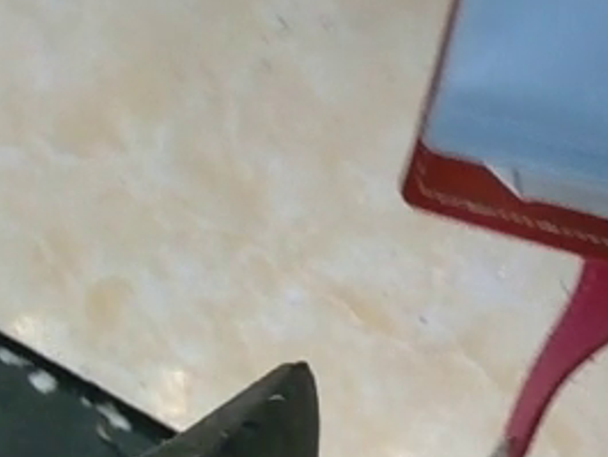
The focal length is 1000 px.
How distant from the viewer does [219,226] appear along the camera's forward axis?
11.35 inches

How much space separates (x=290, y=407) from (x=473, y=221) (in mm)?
103

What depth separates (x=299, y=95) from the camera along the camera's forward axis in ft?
0.85

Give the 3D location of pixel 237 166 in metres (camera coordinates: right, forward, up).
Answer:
(-0.016, 0.279, 0.017)

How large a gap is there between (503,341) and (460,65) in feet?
0.25

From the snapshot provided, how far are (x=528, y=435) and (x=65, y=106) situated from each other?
0.17 metres

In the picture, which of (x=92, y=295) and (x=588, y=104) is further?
(x=92, y=295)

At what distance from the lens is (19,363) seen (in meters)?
0.36

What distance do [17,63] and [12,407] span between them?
0.12 meters

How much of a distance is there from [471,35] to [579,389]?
0.09 meters

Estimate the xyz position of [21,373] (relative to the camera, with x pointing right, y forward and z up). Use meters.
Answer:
(-0.090, 0.357, -0.048)

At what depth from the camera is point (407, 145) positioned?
9.55 inches

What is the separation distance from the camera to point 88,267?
1.072 ft

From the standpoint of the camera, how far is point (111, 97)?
0.30 m

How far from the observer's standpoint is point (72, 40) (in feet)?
1.01

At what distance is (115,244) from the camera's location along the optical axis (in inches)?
12.45

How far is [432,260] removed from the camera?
0.804ft

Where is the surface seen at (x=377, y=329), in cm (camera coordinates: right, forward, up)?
(2.0, 26.1, -2.6)
